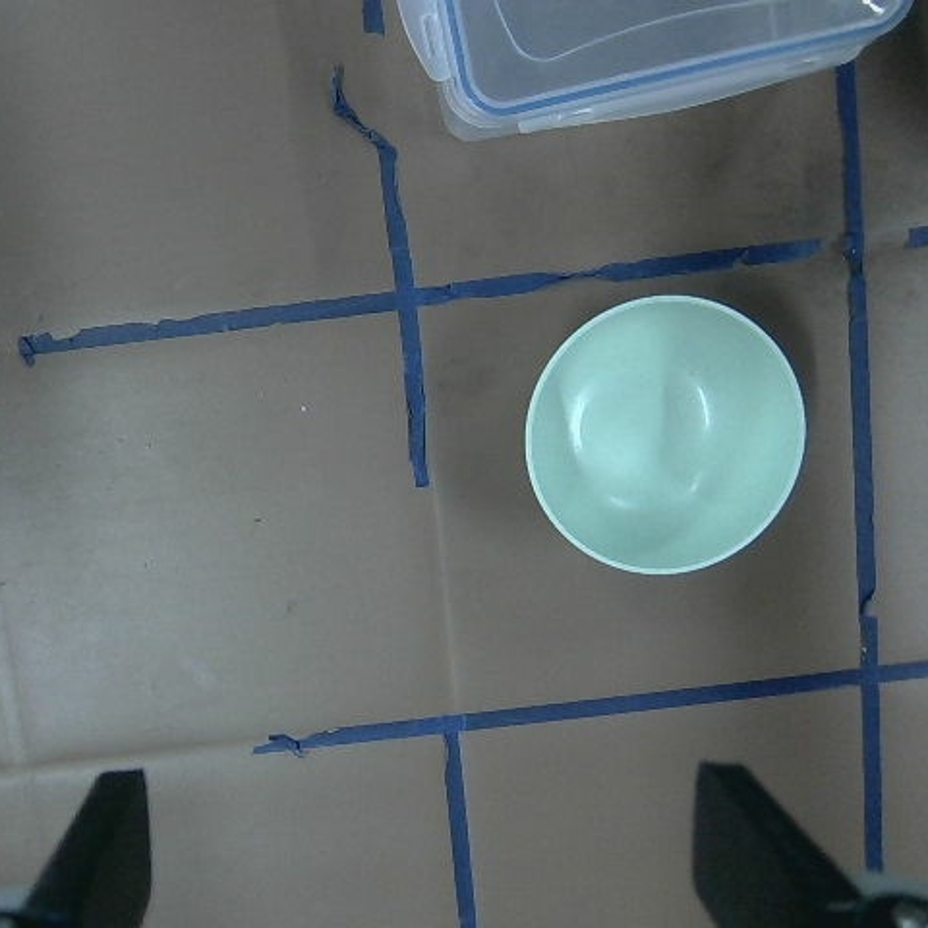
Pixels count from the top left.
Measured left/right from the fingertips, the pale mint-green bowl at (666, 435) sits 15.7 cm to the right.
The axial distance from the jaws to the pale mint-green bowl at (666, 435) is 32.7 cm.
